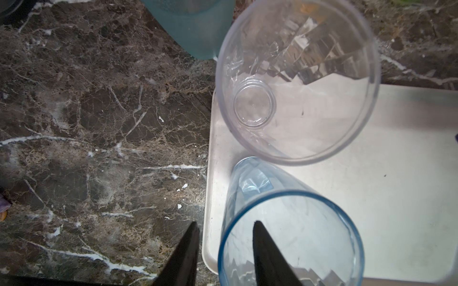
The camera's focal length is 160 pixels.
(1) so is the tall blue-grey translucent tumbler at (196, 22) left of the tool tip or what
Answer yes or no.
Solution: Yes
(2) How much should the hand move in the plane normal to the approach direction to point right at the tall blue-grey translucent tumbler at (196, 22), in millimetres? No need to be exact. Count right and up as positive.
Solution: (-18, 105)
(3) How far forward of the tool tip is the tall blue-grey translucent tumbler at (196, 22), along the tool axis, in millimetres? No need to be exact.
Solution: 76
